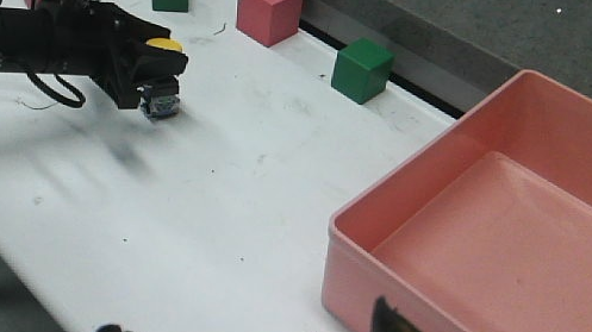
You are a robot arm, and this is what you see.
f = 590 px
Question: In terms of width, is the green cube located at (365, 62) larger than 3.4 cm? (yes/no)
Answer: yes

Question: The pink bin located at (491, 239) is fixed in place; which horizontal direction should the green cube located at (365, 62) be shifted to reach it?
Answer: right

Question: The pink cube located at (269, 8) remains still. In the picture, must the pink bin located at (491, 239) travel down or up to get to it?
Answer: up

Question: Direction check: does moving the pink cube located at (269, 8) to the pink bin located at (491, 239) mean going left or right in the image?
Answer: right

Question: Starting at the green cube located at (365, 62) in the picture, would you move down or up to reach the pink bin located at (491, 239)?
Answer: down

